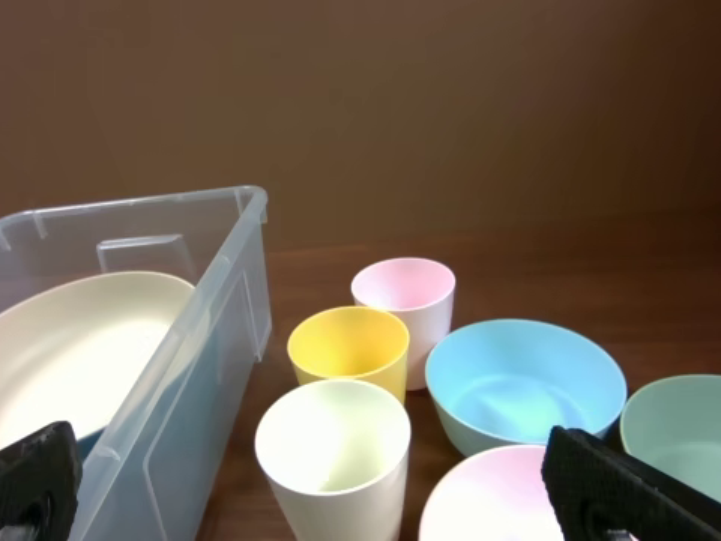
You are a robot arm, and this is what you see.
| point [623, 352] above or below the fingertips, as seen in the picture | above |
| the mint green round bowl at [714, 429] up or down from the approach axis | down |
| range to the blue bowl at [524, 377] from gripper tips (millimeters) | 309 |
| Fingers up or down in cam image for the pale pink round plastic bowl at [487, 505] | down |
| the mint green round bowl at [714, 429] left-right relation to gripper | right |
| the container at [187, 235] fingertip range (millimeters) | 389 |
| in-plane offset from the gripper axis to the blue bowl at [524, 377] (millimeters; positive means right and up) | 148, -153 |
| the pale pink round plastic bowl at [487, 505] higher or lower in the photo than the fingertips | lower |
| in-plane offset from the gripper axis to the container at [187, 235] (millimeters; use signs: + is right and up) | -131, -90 |
